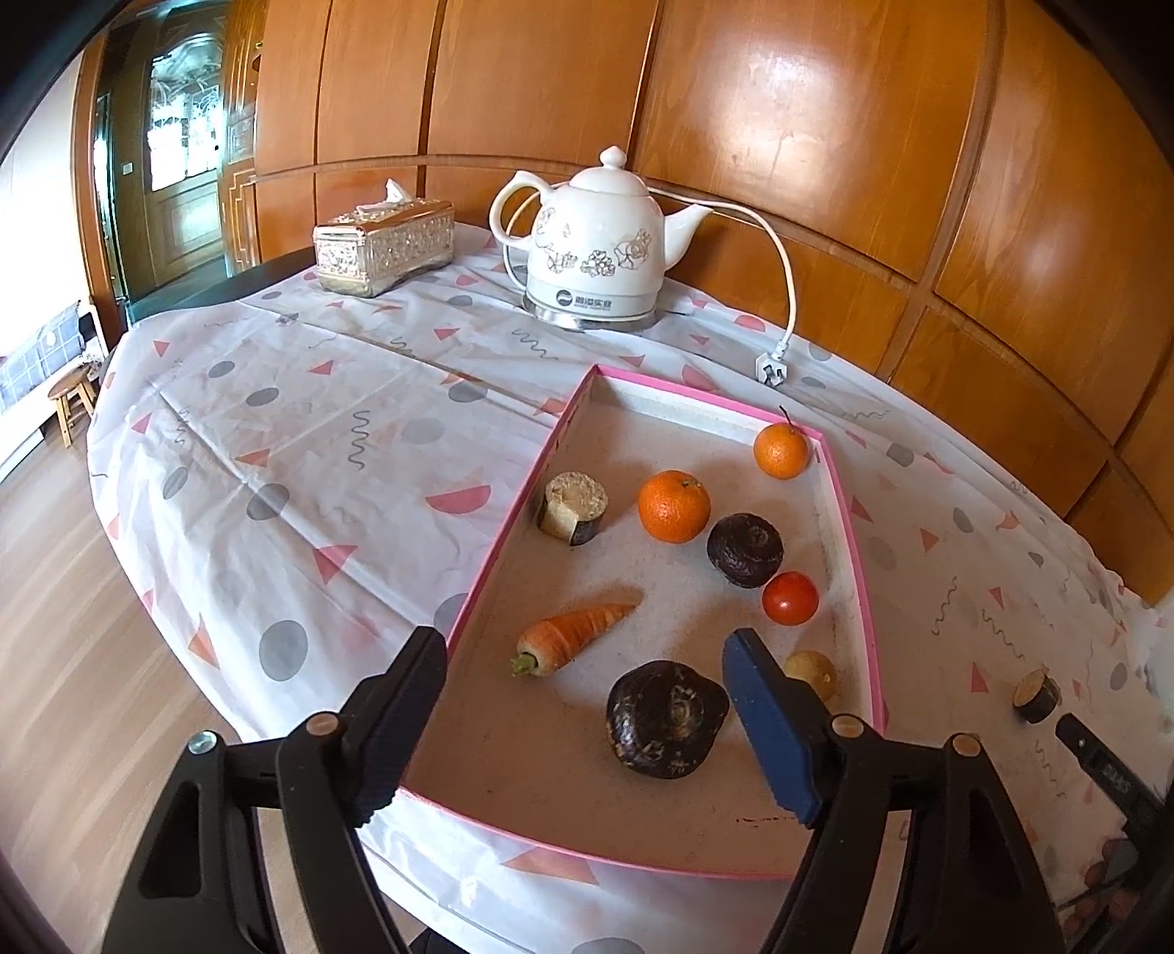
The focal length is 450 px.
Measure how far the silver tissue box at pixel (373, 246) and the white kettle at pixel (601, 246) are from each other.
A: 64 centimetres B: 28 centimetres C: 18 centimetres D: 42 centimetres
B
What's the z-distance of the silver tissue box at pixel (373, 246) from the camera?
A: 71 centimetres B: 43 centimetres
B
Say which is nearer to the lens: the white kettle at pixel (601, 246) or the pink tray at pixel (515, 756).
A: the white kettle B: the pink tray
B
